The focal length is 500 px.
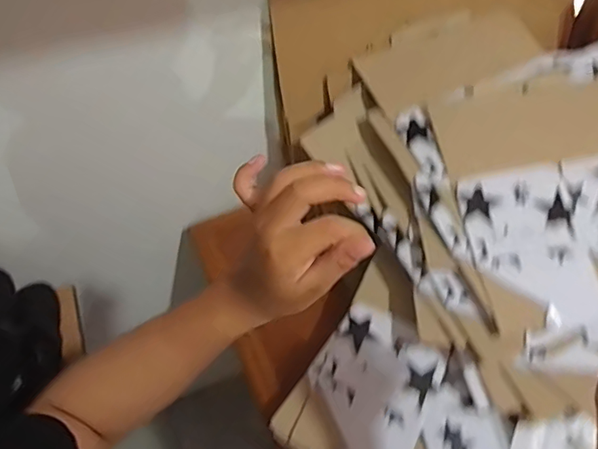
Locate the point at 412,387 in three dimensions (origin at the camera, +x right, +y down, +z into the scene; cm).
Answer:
(14.6, 20.9, 64.9)

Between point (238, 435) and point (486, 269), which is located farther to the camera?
point (238, 435)

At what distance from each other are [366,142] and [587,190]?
0.975 feet

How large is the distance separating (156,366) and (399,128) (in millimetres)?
471

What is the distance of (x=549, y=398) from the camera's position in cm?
59.3

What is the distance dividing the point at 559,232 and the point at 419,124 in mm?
232

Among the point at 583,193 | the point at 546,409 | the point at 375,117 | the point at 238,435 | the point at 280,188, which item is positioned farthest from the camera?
the point at 238,435

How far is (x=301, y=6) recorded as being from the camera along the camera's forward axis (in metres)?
0.717

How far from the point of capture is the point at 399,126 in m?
0.708

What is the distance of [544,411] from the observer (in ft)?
1.952

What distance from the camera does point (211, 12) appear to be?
68.5 cm

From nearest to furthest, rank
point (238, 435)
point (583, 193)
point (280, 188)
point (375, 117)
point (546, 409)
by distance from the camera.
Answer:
point (280, 188) < point (546, 409) < point (583, 193) < point (375, 117) < point (238, 435)

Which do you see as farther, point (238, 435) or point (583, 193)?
point (238, 435)

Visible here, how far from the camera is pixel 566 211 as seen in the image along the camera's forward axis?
646 millimetres

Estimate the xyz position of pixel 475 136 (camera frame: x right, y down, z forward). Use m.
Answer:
(0.266, -0.132, 0.763)

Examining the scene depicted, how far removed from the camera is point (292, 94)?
77.8 cm

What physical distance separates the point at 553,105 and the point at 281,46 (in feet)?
1.305

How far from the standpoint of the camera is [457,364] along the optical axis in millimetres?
648

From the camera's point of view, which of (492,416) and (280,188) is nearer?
(280,188)

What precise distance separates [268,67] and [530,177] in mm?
400

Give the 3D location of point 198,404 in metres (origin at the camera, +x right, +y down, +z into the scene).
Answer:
(-0.275, 0.490, 1.373)

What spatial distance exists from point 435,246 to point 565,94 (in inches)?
11.73

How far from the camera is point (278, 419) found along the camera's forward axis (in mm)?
652
